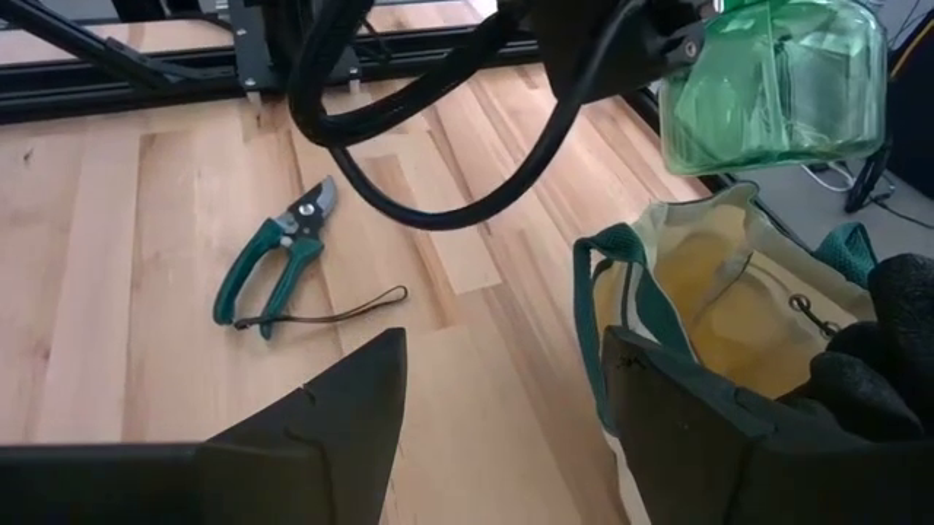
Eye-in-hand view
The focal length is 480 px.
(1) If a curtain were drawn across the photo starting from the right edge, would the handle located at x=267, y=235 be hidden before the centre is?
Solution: no
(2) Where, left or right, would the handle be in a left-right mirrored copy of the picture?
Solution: right
